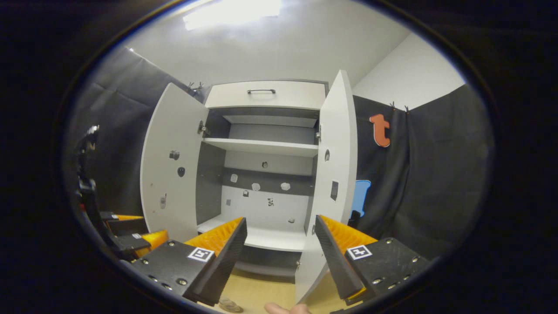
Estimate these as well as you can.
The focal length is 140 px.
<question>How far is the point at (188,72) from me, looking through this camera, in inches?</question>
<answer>I'd say 54.2 in.</answer>
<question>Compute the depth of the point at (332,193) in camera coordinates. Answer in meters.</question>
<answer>0.283 m or so.</answer>
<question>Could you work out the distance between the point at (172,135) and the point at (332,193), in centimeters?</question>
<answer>Straight line: 48.7 cm.</answer>
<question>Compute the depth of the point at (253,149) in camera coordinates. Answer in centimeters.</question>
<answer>About 65.5 cm.</answer>
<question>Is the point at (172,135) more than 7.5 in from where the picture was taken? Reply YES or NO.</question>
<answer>YES</answer>
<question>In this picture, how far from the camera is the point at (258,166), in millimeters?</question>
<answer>790 mm.</answer>
